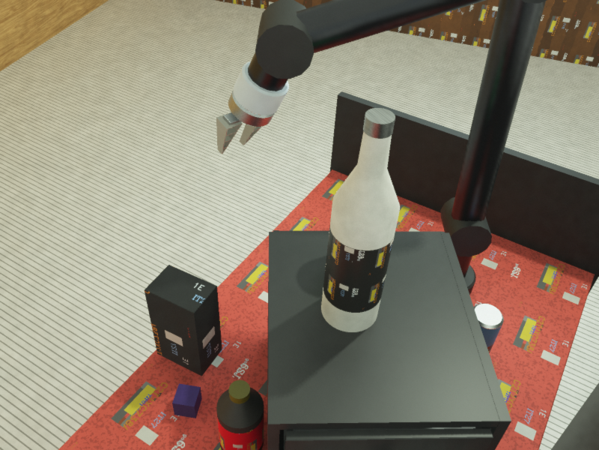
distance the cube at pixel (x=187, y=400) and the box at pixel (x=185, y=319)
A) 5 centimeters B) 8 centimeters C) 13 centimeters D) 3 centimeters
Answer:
C
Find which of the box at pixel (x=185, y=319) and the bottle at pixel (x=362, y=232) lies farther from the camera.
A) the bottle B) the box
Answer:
B
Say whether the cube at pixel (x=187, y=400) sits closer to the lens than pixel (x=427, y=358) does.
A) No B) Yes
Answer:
A
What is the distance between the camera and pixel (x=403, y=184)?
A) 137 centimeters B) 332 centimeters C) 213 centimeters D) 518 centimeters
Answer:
A
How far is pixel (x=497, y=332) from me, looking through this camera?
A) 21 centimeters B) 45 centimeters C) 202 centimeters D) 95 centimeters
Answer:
D
